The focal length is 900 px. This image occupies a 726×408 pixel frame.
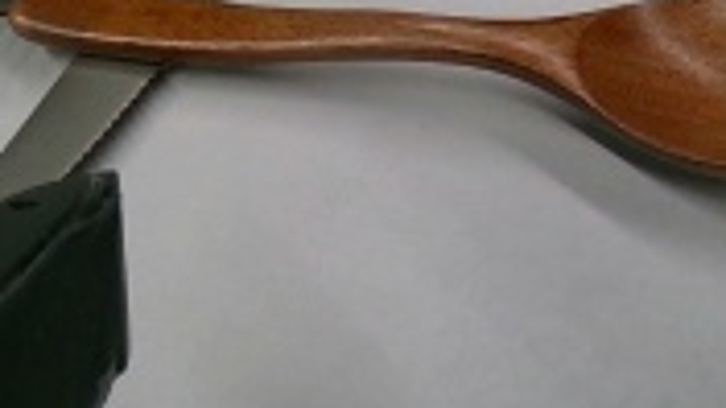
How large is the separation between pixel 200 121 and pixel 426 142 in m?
0.046

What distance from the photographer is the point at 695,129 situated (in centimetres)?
14.4

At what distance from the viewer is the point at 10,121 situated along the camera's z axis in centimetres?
18.8

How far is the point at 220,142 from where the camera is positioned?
0.579 feet

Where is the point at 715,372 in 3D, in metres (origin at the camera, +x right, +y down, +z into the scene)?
(0.053, 0.025, 0.134)

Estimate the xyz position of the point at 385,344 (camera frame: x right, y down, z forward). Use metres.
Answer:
(0.004, 0.022, 0.145)

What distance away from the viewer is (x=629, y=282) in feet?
0.476

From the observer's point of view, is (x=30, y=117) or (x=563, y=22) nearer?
(x=563, y=22)

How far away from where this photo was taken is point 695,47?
0.492 ft

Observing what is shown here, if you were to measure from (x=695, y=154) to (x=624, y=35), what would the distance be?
2.6cm

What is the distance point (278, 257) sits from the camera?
15.8 cm

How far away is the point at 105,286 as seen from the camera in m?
0.086

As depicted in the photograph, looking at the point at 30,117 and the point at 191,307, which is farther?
the point at 30,117

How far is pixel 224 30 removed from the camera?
0.581 feet

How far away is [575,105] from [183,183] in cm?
7.4

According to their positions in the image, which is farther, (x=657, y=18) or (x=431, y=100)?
(x=431, y=100)

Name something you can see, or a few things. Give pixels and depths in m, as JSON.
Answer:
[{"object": "wooden spoon", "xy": [521, 55], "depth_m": 0.156}]

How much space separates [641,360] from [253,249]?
2.66 inches
